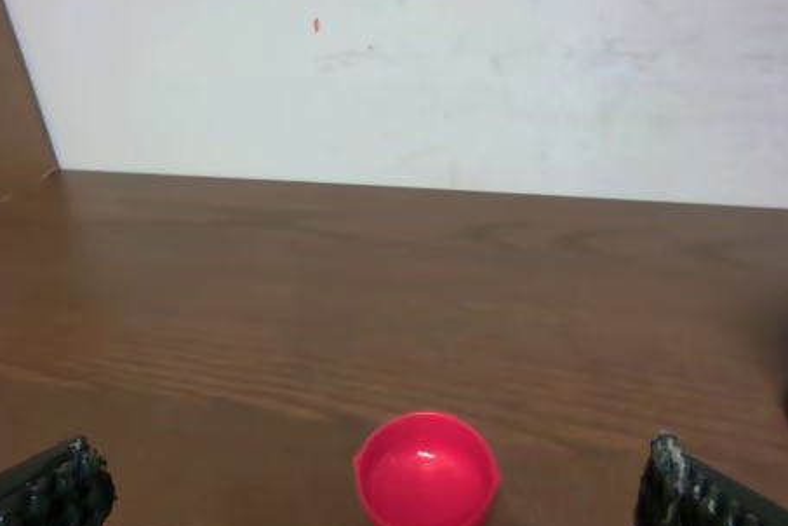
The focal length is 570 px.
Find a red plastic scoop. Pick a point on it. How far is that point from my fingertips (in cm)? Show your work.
Where the fingertips would meet: pixel (372, 479), depth ≈ 9.5 cm
Red plastic scoop: pixel (427, 469), depth ≈ 28.1 cm
Forward = object depth - fingertip depth = 28.1 - 9.5 = 18.6 cm
Right of the fingertips ≈ 2.5 cm
Down from the fingertips ≈ 6.1 cm
Total distance = √(forward² + right² + down²) = √(18.6² + 2.5² + 6.1²) = 19.7 cm
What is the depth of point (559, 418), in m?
0.325
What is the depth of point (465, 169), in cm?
59.9
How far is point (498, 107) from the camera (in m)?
0.560
